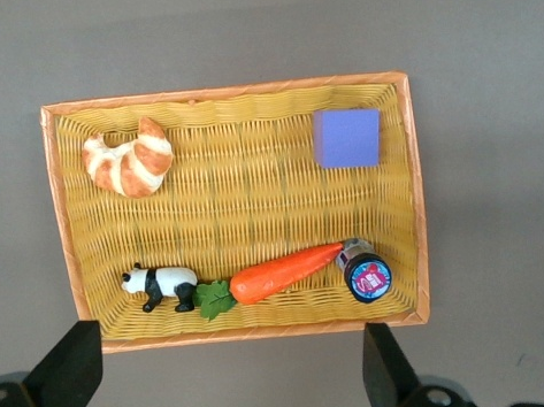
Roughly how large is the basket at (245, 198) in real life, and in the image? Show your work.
Real span ≈ 39.7 cm
Opposite edges: (60, 230), (423, 195)
Apparent span = √((423 - 60)² + (230 - 195)²) = 365 px
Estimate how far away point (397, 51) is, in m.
0.53
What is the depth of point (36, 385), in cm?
11.4
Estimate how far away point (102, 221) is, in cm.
53.7
